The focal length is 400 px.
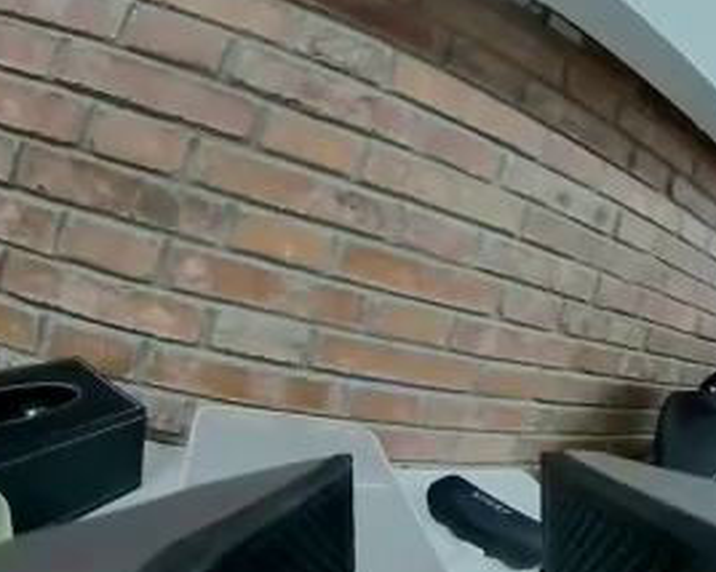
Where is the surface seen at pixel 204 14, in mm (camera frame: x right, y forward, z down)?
(-177, 382, -287)

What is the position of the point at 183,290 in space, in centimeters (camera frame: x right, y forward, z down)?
(-19.4, 44.3, 0.5)

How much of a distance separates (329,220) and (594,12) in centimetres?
42.4

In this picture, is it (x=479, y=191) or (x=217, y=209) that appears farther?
(x=479, y=191)

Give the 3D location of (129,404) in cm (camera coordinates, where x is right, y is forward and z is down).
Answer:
(-22.0, 36.8, 11.3)

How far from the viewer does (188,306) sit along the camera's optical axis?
44.8 centimetres

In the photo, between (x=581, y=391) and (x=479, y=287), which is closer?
(x=479, y=287)

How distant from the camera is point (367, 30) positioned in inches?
16.53

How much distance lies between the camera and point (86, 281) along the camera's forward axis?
0.417m

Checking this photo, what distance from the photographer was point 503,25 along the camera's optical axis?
448mm

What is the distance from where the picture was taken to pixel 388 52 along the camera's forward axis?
0.431 meters

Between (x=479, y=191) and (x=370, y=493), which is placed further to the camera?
(x=479, y=191)

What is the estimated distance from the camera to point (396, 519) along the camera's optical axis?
0.328 meters

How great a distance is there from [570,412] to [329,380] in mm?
428

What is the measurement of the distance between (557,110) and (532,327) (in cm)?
32.5

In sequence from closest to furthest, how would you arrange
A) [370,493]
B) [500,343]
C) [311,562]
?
[311,562]
[370,493]
[500,343]

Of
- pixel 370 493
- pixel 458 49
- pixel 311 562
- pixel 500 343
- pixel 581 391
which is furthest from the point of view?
pixel 581 391

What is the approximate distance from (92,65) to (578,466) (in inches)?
20.53

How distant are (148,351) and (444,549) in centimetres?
39.8

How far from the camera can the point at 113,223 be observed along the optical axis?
16.21 inches

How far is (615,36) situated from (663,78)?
0.386 ft

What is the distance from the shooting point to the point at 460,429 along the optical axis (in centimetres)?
56.7

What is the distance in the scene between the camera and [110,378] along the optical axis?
17.44 inches
